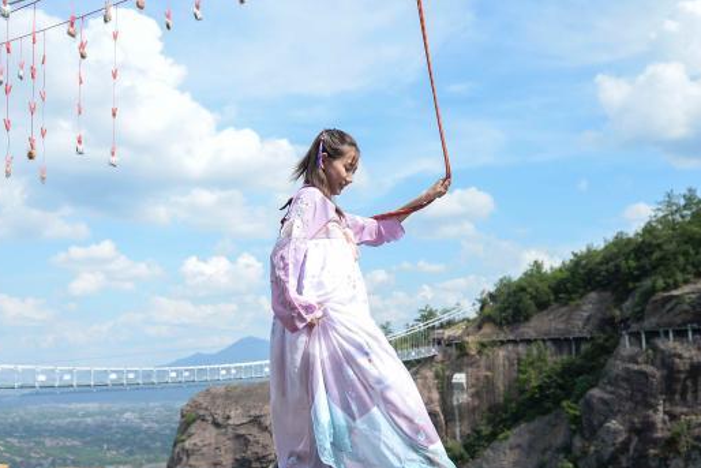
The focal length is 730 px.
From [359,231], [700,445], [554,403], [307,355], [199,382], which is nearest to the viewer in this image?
[307,355]

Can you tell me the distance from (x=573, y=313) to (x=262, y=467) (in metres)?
10.5

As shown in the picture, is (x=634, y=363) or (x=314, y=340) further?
(x=634, y=363)

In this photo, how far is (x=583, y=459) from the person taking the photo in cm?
1806

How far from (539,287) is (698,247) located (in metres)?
4.83

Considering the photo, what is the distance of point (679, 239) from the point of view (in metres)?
20.0

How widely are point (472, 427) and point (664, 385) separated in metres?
5.78

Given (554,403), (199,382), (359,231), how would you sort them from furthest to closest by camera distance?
1. (199,382)
2. (554,403)
3. (359,231)

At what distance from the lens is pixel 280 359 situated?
2.73m

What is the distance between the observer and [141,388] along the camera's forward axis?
28.4 metres

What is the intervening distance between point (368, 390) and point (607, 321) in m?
19.5

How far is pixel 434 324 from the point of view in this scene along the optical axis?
26566mm

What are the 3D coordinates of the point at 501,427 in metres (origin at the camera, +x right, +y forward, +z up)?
(4.29, 20.43, -5.54)

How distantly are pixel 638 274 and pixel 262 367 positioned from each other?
14.1m

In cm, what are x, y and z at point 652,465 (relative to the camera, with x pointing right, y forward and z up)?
(717, 1705, -553)

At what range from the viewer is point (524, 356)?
21.2 meters

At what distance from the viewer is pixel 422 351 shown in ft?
76.7

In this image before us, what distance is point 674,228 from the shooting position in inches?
809

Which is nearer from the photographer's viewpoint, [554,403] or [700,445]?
[700,445]

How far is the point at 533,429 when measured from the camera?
779 inches

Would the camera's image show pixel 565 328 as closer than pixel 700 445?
No

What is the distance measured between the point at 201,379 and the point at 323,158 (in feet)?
80.4

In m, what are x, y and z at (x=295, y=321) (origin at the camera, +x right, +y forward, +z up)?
(-0.20, 2.61, -0.32)
